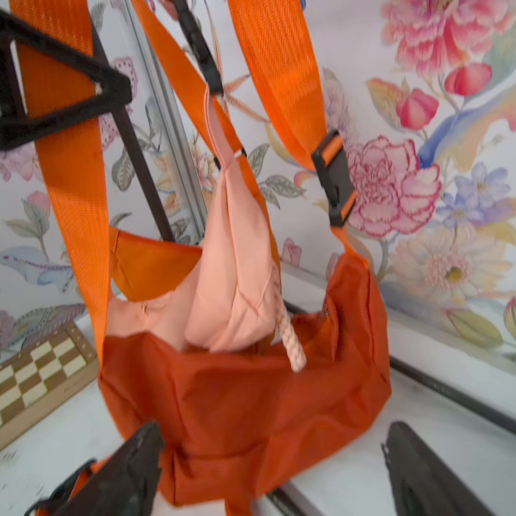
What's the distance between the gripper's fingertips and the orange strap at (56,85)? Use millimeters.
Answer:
The gap from the gripper tips to the orange strap at (56,85) is around 207 millimeters.
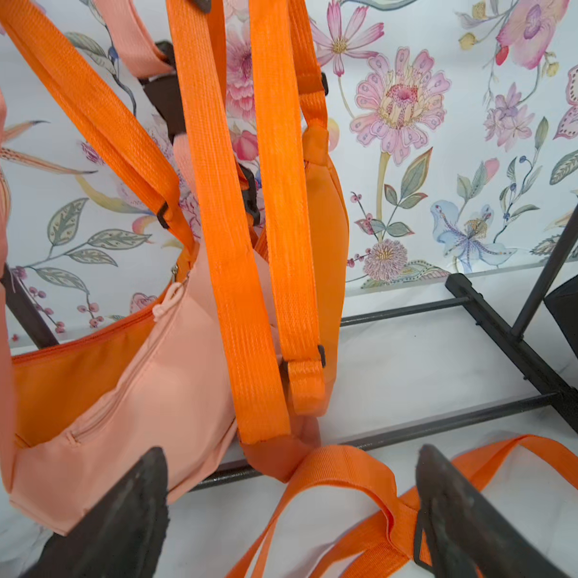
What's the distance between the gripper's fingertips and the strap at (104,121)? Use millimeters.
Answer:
The gap from the gripper tips to the strap at (104,121) is around 247 millimeters.
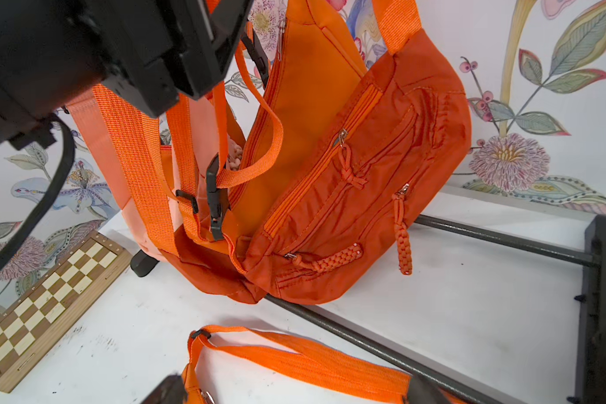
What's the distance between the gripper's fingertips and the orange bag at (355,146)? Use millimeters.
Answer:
The gap from the gripper tips to the orange bag at (355,146) is around 269 millimeters.
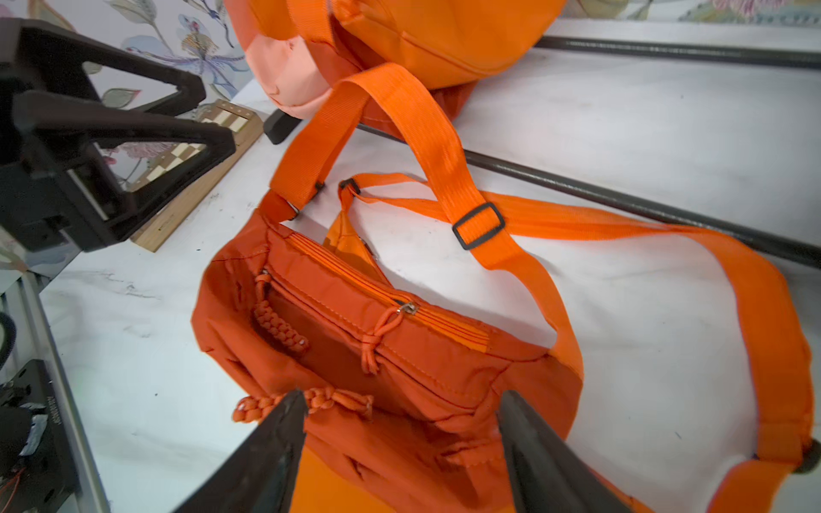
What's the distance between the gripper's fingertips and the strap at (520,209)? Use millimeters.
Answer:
The gap from the gripper tips to the strap at (520,209) is around 222 millimeters.
